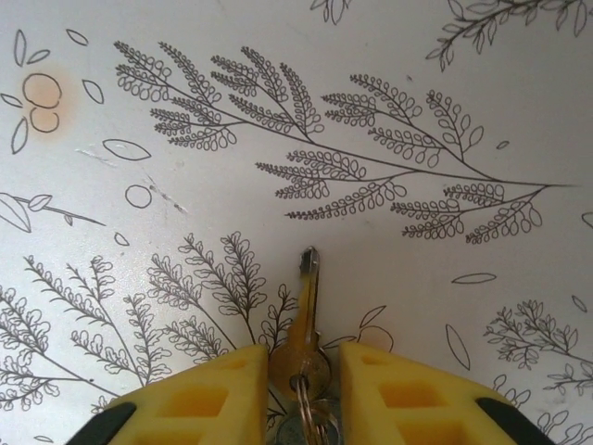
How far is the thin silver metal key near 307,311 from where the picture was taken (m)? That's 0.091 meters.
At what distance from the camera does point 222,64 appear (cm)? Estimated at 8.3 centimeters.
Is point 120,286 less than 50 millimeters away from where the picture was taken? No.
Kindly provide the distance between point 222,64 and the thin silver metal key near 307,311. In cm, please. Looks like 6.2 centimeters.
